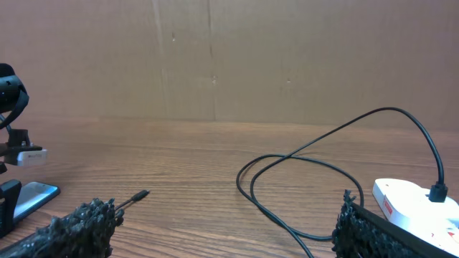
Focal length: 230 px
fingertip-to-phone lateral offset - left: 32.2cm
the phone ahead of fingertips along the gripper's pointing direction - 23.6cm
